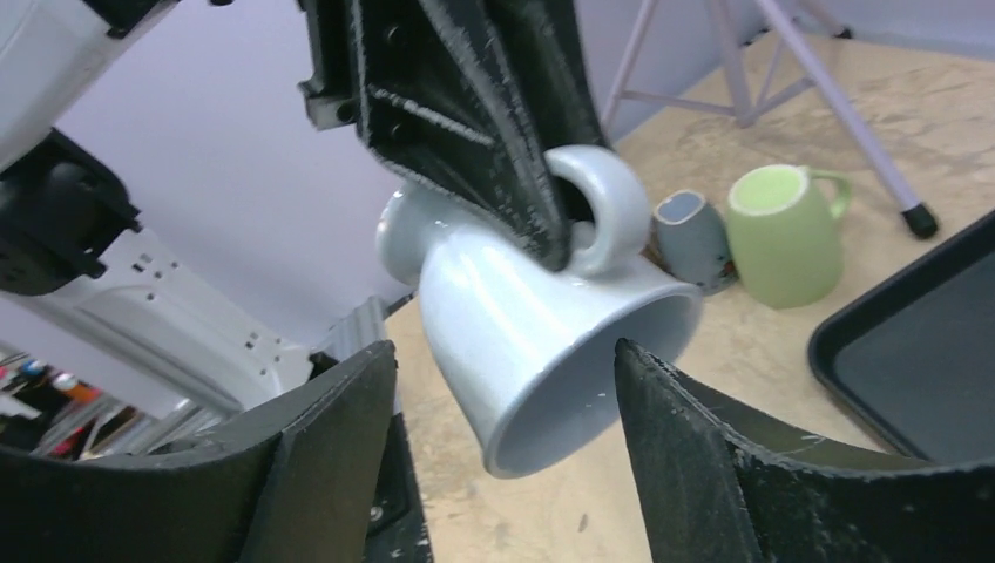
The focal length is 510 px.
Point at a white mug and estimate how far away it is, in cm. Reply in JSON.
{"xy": [527, 323], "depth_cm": 13.2}
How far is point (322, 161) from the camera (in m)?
0.682
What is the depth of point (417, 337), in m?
0.697
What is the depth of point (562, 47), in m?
0.135
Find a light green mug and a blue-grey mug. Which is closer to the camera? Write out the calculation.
Light green mug: pixel (782, 217), depth: about 37.5 cm
Blue-grey mug: pixel (692, 245), depth: about 45.1 cm
Compare the depths: 37.5 < 45.1
Closer: light green mug
